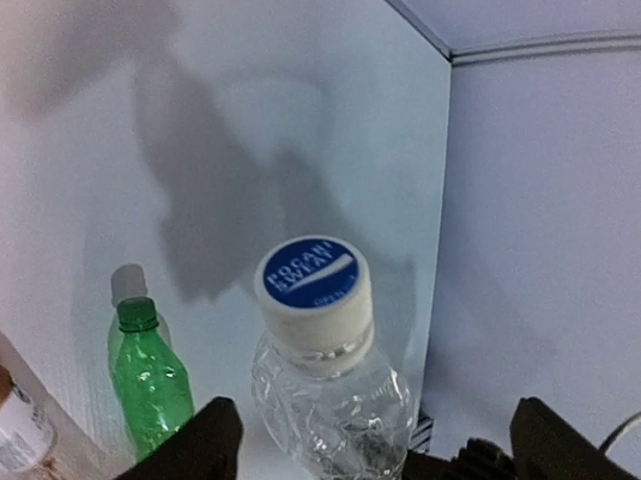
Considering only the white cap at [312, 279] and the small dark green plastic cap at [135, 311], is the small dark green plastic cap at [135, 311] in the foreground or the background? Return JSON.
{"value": "the background"}
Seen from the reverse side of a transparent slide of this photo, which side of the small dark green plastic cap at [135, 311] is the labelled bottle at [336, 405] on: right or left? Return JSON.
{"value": "left"}
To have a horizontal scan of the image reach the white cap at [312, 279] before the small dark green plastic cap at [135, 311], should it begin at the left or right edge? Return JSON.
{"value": "right"}
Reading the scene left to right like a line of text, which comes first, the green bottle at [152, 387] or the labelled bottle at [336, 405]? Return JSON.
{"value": "the green bottle"}
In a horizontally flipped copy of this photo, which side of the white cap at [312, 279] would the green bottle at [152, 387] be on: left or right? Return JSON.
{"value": "right"}
